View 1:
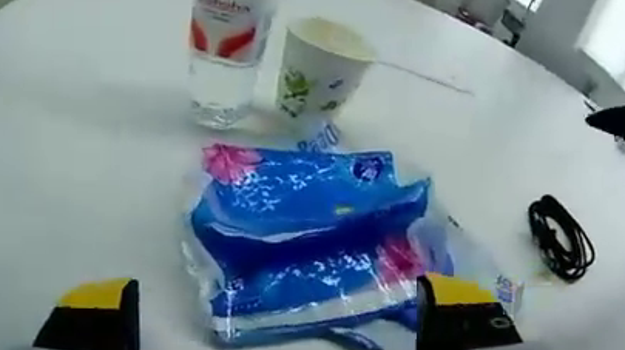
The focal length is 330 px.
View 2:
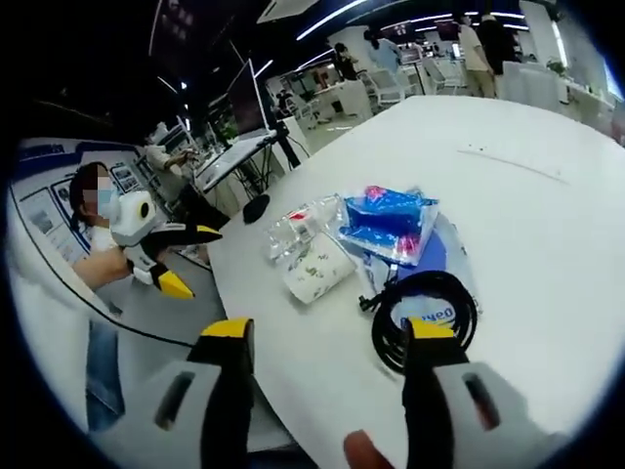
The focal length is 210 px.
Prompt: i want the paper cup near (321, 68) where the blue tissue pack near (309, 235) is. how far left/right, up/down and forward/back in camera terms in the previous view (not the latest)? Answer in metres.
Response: Left by 0.015 metres, then down by 0.096 metres, then back by 0.070 metres.

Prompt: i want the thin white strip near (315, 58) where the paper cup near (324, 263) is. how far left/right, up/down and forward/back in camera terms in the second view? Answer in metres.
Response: Right by 0.169 metres, then down by 4.414 metres, then back by 3.669 metres.

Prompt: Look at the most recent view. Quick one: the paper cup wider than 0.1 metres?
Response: No.

